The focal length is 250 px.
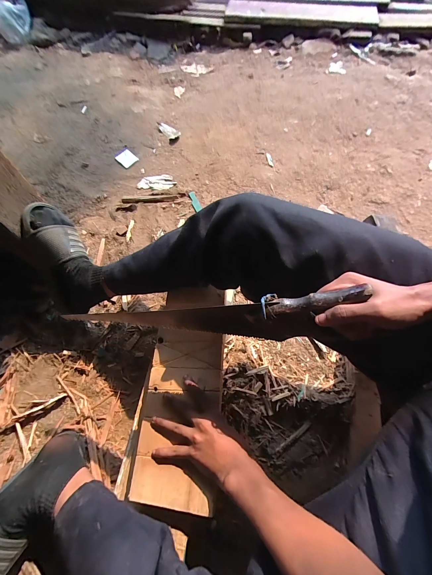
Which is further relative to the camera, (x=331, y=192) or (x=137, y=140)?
(x=137, y=140)

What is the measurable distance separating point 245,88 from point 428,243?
89.6 centimetres

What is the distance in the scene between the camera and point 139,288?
0.504m

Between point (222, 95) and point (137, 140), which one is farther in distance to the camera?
point (222, 95)

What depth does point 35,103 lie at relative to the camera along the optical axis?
1107 millimetres

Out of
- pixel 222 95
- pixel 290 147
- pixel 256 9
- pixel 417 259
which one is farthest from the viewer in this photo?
pixel 256 9

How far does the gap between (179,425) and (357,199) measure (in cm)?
78.3

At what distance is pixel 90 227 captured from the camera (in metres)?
0.784

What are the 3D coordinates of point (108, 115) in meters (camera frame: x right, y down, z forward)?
(-0.440, -0.704, 1.033)

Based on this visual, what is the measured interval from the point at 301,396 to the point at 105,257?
0.624 metres

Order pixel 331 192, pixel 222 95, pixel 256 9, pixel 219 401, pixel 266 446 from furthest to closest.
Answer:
1. pixel 256 9
2. pixel 222 95
3. pixel 331 192
4. pixel 266 446
5. pixel 219 401

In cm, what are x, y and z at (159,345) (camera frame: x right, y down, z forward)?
(-10.6, 10.9, 47.6)

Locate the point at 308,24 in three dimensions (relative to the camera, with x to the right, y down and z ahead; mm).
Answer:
(434, -1230, 1183)

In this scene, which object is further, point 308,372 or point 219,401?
point 308,372

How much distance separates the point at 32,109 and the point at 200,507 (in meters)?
1.515

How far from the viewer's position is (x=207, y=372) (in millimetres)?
437

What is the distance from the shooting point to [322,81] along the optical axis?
3.444 feet

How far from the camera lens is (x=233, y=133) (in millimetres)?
956

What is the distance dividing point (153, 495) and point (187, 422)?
0.108 meters

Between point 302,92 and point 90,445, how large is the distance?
4.485ft

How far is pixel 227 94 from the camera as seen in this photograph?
103.7cm

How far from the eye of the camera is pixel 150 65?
4.041ft

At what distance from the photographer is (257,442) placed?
0.515 metres
